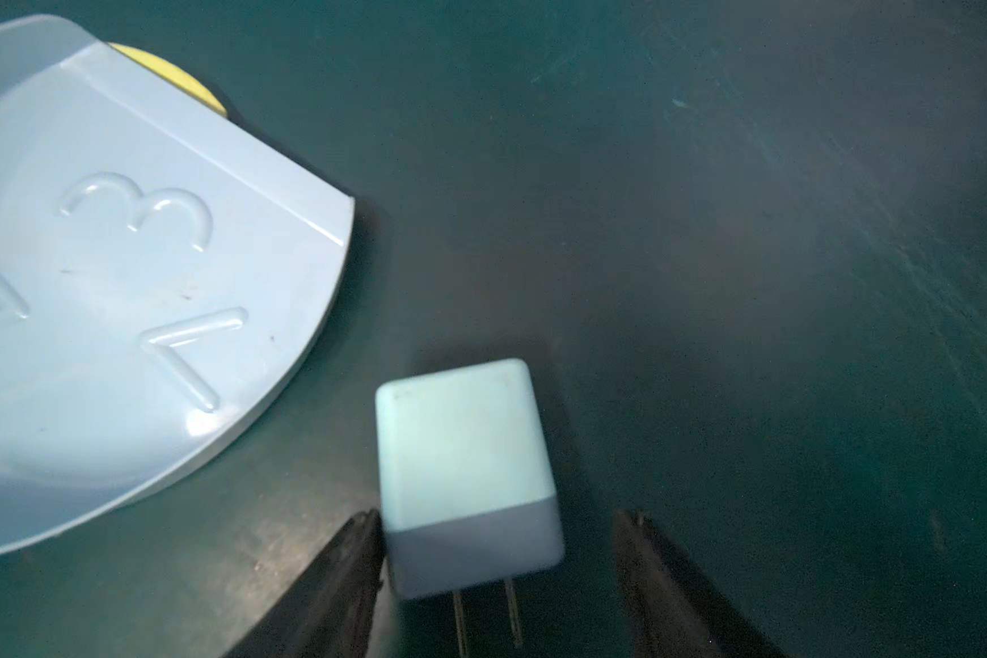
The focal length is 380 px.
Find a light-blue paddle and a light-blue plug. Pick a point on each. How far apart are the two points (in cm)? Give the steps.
Light-blue paddle: pixel (122, 294), depth: about 12.2 cm
Light-blue plug: pixel (463, 467), depth: about 9.4 cm
Gap across the image: about 11.9 cm
Depth gap = 12.2 - 9.4 = 2.8 cm
Distance = sqrt(gap across the image^2 + depth gap^2) = sqrt(11.9^2 + 2.8^2) = 12.2 cm
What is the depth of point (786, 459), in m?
0.12
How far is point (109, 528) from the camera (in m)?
0.11
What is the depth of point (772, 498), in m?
0.12
